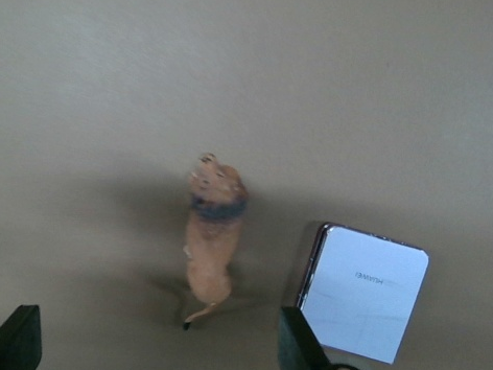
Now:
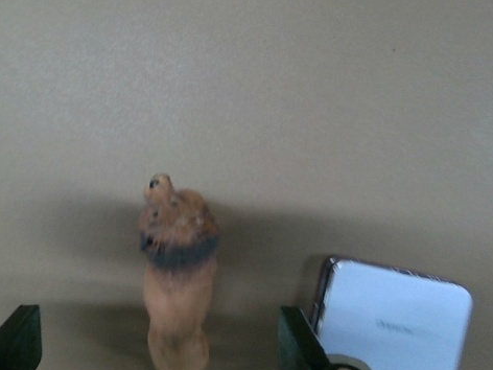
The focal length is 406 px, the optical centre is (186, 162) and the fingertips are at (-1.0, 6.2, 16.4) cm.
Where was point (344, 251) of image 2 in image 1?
[336, 220]
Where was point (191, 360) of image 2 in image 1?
[219, 290]
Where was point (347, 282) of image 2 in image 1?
[336, 243]
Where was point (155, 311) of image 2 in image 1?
[195, 252]
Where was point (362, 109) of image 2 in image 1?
[359, 110]
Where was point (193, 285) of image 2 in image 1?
[226, 235]
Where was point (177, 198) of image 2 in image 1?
[220, 171]
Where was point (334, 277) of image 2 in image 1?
[327, 239]
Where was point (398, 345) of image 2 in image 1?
[371, 291]
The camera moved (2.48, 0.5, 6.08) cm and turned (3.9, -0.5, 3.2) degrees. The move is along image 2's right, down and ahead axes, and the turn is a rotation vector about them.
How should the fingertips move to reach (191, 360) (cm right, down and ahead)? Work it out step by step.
In image 1: (219, 290)
Lens distortion: small
Corrected for the turn = (219, 290) rotated by (-3.9, 0.5, -3.2) degrees = (231, 319)
Shift in y = 319 - 360 = -41 px
Pixels from centre = 319 - 162 = 157 px
Depth = (focal length * move down - pixels from centre * move ahead) / shift = (406 * 0.5 - 157 * 6.08) / (-41) = (203 - 954.56) / (-41) = -751.56 / (-41) = 18.3 cm
Right of the camera = (x - centre x) * depth / focal length = (191 - 186) * 18.3 / 406 = 0.2 cm
Down from the camera = (y - centre y) * depth / focal length = (360 - 162) * 18.3 / 406 = 8.9 cm
From the fingertips = (right, down, depth) - fingertips = (0.2, 8.9, 18.3) - (-1.0, 6.2, 16.4) = (1.2, 2.7, 1.9) cm
Between the fingers? no
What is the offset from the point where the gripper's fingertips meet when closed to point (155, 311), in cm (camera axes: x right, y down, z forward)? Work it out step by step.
In image 1: (195, 252)
Lens distortion: small
Corrected for the turn = (195, 252) rotated by (-3.9, 0.5, -3.2) degrees = (205, 281)
Shift in x = 205 - 155 = 50 px
Pixels from centre = 205 - 186 = 19 px
Depth = (focal length * move right - pixels from centre * move ahead) / shift = (406 * 2.48 - 19 * 6.08) / 50 = (1006.88 - 115.52) / 50 = 891.36 / 50 = 17.8 cm
Right of the camera = (x - centre x) * depth / focal length = (155 - 186) * 17.8 / 406 = -1.4 cm
Down from the camera = (y - centre y) * depth / focal length = (311 - 162) * 17.8 / 406 = 6.5 cm
From the fingertips = (right, down, depth) - fingertips = (-1.4, 6.5, 17.8) - (-1.0, 6.2, 16.4) = (-0.4, 0.3, 1.4) cm
Between the fingers? maybe
